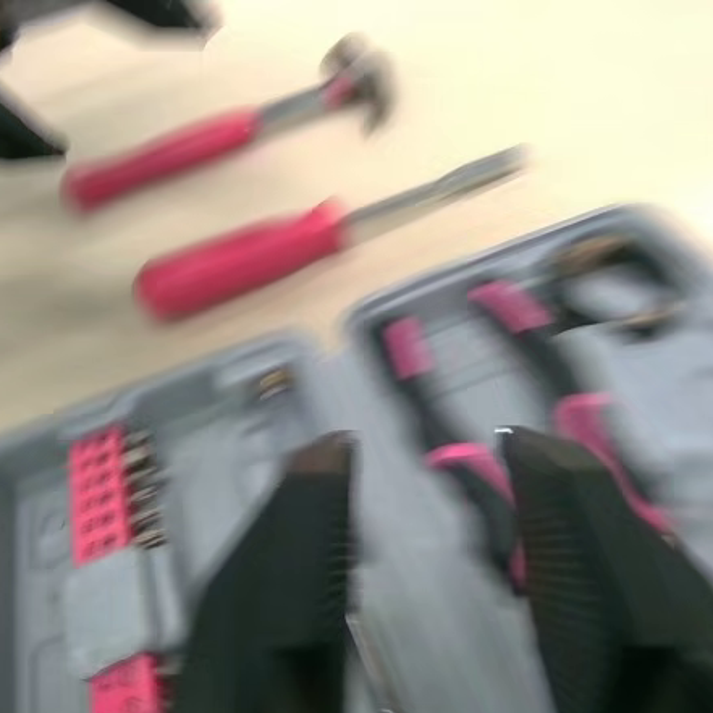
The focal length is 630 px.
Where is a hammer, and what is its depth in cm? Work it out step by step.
Location: (354, 71)
Opposite edges: (87, 211), (388, 69)
Size in the image = √((388 - 87)² + (211 - 69)²) = 333 px
True size ≈ 18.6 cm
Distance = focal length · true size / size in the image = 630 · 18.6 / 333 = 35.2 cm
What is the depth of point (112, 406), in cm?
19.9
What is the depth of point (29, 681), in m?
0.17
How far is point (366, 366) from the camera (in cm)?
20.2
